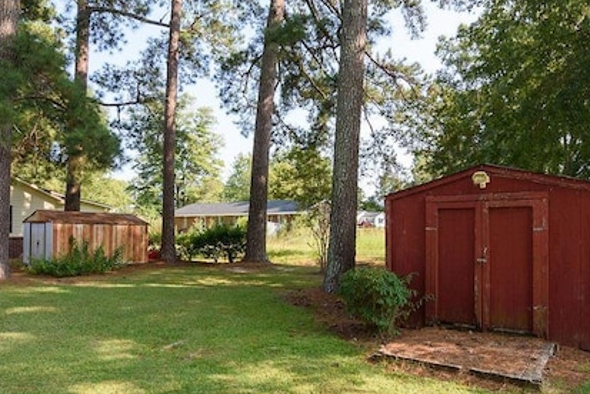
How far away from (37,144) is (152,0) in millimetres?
6408

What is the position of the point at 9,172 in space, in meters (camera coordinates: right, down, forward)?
(-6.76, -0.56, 11.76)

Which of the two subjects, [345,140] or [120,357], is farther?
[345,140]

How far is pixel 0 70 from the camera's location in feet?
34.4

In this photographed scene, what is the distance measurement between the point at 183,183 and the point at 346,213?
1597 inches

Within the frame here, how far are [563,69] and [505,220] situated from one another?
4801 mm

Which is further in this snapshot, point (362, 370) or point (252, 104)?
point (252, 104)

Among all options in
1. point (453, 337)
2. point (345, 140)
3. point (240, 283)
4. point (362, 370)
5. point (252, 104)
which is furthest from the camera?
point (252, 104)

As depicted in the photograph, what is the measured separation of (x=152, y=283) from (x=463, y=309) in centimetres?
750

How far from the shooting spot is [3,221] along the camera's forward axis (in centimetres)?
1171

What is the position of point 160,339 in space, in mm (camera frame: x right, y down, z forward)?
(-1621, 1736, 5766)

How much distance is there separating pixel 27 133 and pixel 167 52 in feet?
17.2

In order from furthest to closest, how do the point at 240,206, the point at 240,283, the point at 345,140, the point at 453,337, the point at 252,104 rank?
the point at 240,206 → the point at 252,104 → the point at 240,283 → the point at 345,140 → the point at 453,337

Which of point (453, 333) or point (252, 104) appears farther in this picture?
point (252, 104)

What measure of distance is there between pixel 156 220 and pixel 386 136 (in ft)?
58.6

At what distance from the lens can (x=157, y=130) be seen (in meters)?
19.7

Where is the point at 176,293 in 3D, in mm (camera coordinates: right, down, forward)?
(-2305, 1905, 9346)

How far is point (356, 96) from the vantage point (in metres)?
8.47

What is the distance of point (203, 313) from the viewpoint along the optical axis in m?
7.28

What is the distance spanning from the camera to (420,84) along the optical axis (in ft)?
45.9

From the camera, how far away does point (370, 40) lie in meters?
14.0

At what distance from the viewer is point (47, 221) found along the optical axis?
14059mm

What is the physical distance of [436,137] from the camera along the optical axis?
13.8 metres
